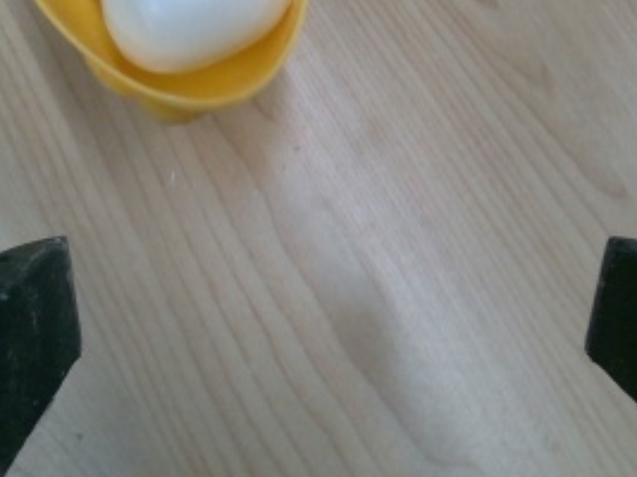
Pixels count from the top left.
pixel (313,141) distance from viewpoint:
18 cm
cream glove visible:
false
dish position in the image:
(180,82)
